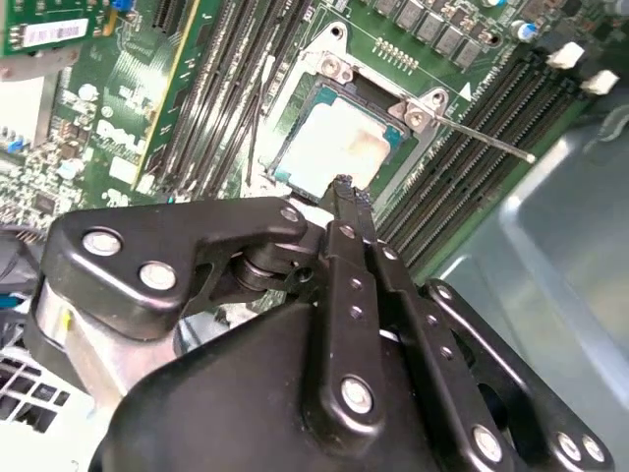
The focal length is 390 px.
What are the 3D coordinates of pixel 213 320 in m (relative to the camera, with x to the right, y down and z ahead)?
(-0.068, 0.059, 0.269)

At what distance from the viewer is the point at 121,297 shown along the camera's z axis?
64mm

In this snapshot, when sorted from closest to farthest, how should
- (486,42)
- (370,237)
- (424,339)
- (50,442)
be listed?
(424,339) → (370,237) → (486,42) → (50,442)

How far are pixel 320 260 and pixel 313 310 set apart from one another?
2.1 cm

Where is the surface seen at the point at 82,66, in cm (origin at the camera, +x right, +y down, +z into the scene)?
(-11.0, -8.0, 18.4)

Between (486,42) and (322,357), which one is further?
(486,42)

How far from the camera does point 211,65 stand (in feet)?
0.582

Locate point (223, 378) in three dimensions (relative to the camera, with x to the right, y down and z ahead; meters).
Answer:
(-0.014, 0.023, 0.061)

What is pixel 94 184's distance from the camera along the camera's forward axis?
21.8 centimetres

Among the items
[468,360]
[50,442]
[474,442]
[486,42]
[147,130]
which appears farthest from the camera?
[50,442]

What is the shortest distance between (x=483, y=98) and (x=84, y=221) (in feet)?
0.577

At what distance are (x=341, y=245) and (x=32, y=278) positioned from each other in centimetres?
22.6

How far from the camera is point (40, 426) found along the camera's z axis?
223 millimetres

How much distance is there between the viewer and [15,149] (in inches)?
8.19

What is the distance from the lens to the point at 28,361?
0.804 feet

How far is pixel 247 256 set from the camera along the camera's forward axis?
108 mm

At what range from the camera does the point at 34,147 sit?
8.13 inches

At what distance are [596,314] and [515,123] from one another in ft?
0.312

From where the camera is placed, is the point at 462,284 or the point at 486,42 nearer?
the point at 486,42

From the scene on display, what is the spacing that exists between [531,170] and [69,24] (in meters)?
0.213

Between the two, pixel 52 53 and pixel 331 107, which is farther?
pixel 331 107

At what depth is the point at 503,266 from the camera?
7.46 inches

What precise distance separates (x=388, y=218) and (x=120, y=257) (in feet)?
0.548
